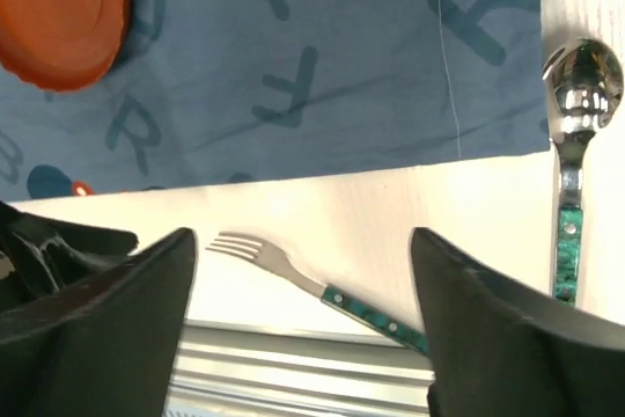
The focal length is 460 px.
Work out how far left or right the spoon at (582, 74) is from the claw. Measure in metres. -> I'd say 0.131 metres to the right.
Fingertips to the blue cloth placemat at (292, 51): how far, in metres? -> 0.168 metres in a straight line.
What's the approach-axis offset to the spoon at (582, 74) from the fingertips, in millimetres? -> Roughly 90 millimetres ahead of the tips.
